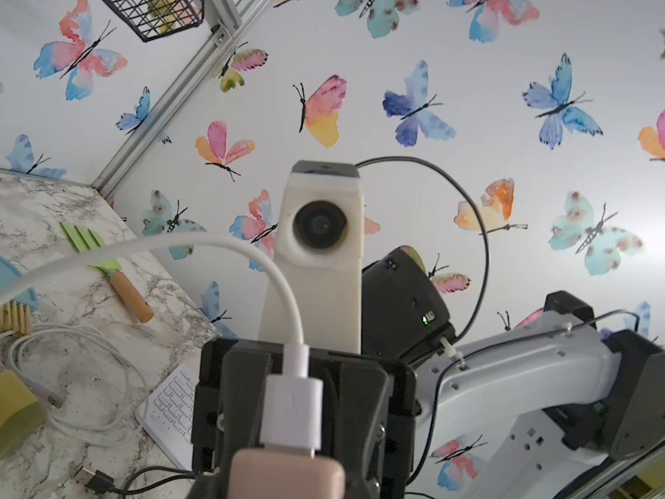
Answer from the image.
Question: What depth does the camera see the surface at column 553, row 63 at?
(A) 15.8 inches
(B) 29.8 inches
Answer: (B)

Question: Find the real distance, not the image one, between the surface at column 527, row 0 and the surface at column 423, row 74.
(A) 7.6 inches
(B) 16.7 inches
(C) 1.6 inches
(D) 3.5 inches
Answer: (A)

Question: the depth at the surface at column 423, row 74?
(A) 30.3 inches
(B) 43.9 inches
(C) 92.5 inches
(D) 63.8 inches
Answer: (A)

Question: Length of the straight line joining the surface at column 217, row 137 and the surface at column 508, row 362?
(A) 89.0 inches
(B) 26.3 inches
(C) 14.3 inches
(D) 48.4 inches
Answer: (B)

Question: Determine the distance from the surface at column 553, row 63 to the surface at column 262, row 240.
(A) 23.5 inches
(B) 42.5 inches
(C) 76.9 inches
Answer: (A)

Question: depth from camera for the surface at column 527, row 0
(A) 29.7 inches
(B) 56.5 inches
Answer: (A)

